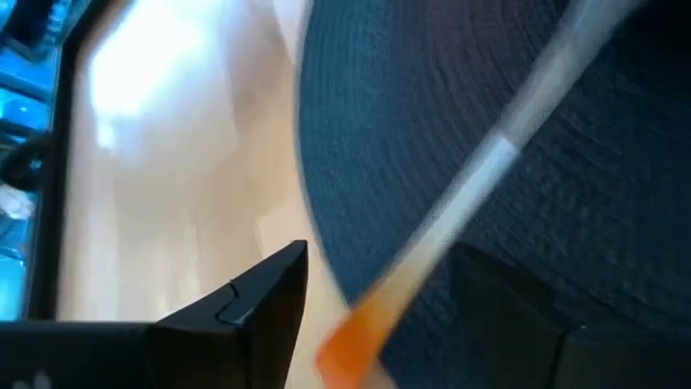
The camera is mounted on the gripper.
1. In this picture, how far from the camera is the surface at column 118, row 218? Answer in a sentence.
The estimated depth of the surface at column 118, row 218 from the camera is 264 millimeters.
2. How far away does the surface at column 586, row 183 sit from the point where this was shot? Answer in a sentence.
From where the picture was taken, the surface at column 586, row 183 is about 99 millimeters away.
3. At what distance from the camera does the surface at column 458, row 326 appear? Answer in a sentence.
The z-distance from the camera to the surface at column 458, row 326 is 110 millimeters.
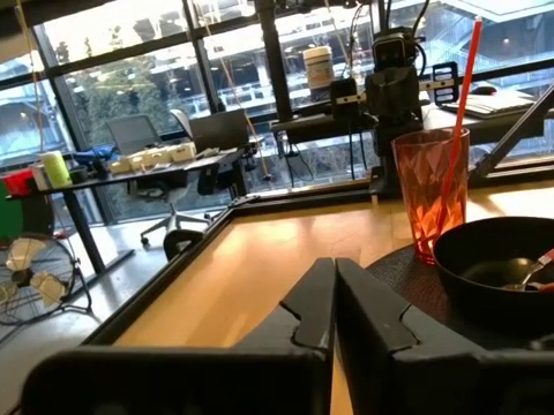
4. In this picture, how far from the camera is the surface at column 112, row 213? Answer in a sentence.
The estimated depth of the surface at column 112, row 213 from the camera is 3745 millimeters.
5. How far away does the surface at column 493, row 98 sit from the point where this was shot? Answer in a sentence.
From where the picture was taken, the surface at column 493, row 98 is about 1045 millimeters away.
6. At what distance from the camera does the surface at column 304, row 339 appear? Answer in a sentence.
The z-distance from the camera to the surface at column 304, row 339 is 60 millimeters.
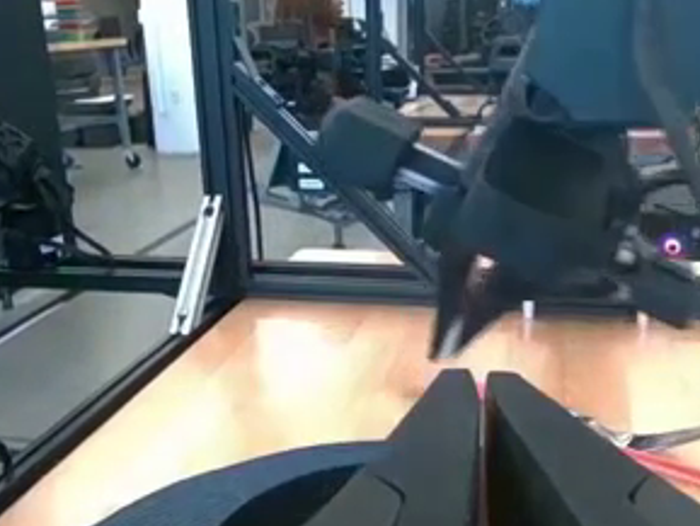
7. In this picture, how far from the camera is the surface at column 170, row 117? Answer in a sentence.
The estimated depth of the surface at column 170, row 117 from the camera is 4808 millimeters.
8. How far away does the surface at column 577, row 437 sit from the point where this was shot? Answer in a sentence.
From where the picture was taken, the surface at column 577, row 437 is about 81 millimeters away.
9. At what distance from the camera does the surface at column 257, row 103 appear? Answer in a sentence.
The z-distance from the camera to the surface at column 257, row 103 is 842 millimeters.
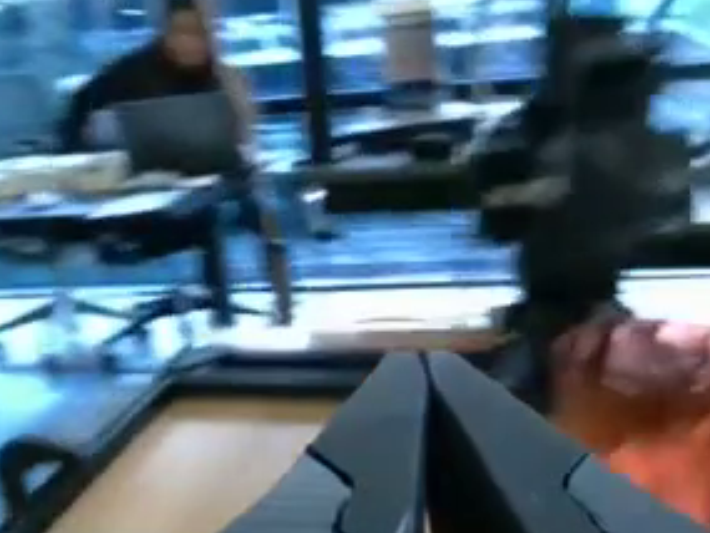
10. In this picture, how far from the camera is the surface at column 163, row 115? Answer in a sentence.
The estimated depth of the surface at column 163, row 115 from the camera is 2232 millimeters.
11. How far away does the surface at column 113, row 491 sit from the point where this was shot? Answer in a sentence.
From where the picture was taken, the surface at column 113, row 491 is about 611 millimeters away.
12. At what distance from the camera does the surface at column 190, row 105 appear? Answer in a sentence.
The z-distance from the camera to the surface at column 190, row 105 is 2225 millimeters.
